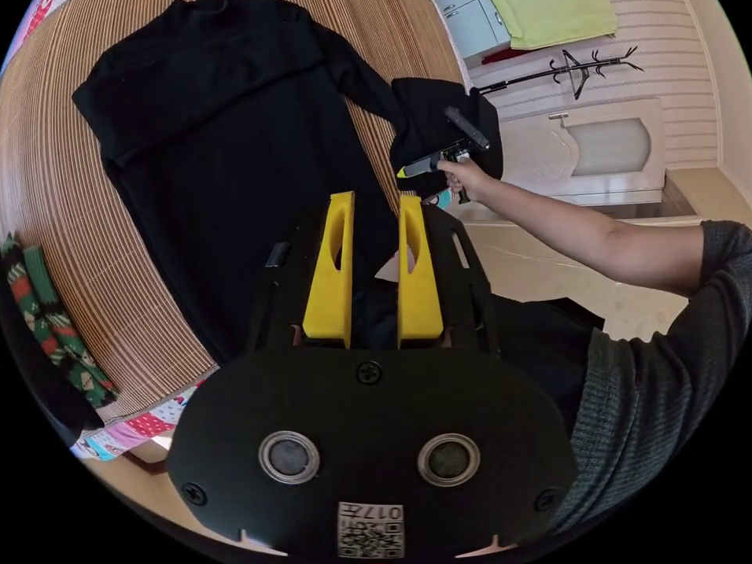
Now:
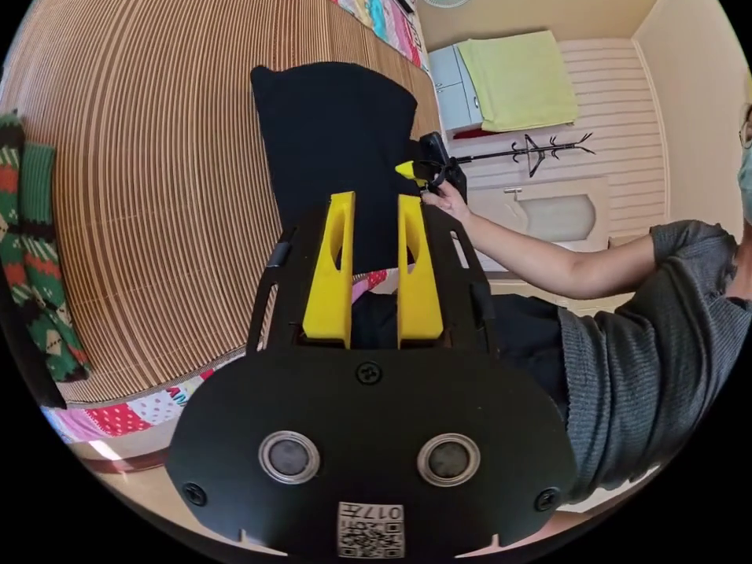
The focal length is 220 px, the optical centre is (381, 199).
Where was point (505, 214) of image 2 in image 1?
[552, 144]
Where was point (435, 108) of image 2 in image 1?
[444, 35]
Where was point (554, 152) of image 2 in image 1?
[599, 69]
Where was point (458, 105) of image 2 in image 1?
[478, 25]
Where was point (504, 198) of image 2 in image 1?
[550, 125]
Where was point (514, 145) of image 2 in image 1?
[553, 64]
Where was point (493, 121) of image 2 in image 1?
[523, 38]
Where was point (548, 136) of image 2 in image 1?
[589, 50]
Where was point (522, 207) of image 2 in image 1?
[571, 134]
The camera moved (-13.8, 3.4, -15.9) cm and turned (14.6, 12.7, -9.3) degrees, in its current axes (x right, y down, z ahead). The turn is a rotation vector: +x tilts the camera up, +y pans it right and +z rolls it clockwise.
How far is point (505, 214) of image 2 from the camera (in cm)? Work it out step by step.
Same point in image 1: (552, 144)
Lens distortion: too large to triangulate
Depth by eye ≈ 250.2 cm
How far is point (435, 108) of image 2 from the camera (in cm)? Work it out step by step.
Same point in image 1: (444, 35)
Lens distortion: too large to triangulate
Depth by eye ≈ 123.5 cm
